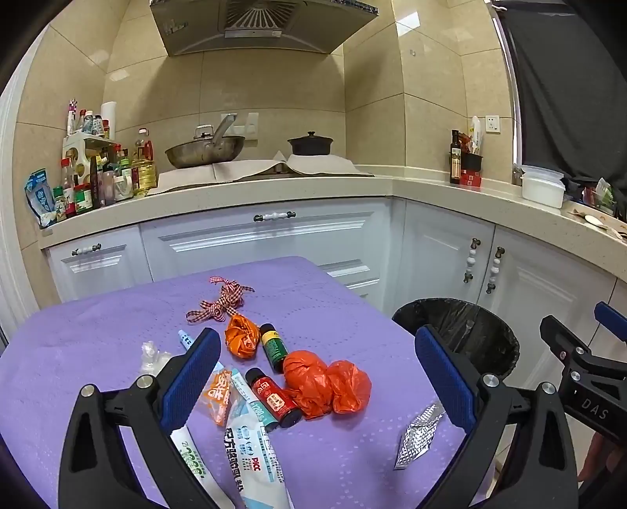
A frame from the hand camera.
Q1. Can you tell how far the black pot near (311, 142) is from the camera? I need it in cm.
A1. 87 centimetres or so.

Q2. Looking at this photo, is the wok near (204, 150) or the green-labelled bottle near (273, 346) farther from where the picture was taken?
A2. The farther one is the wok.

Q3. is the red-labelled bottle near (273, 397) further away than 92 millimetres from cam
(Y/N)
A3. Y

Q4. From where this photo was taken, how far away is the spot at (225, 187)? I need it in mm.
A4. Maybe 571 millimetres.

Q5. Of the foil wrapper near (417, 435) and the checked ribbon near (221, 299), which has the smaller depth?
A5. The foil wrapper is closest.

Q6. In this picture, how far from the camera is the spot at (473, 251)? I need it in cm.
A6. Around 50 centimetres.

